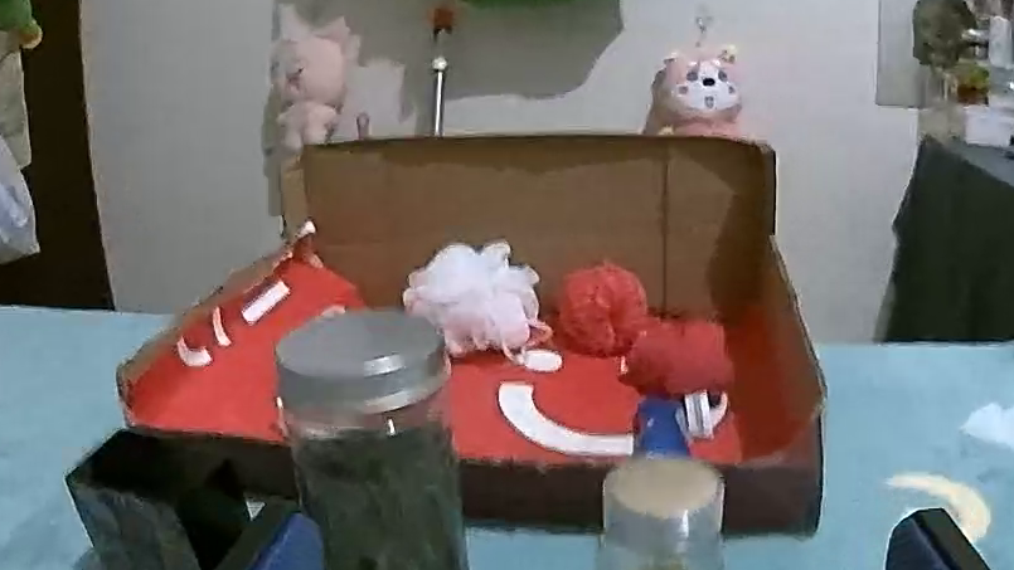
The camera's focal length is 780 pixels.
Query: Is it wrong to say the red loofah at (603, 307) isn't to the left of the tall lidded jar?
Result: no
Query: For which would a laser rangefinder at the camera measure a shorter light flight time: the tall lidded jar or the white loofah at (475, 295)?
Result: the tall lidded jar
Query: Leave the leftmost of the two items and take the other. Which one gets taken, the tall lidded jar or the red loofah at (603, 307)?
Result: the red loofah
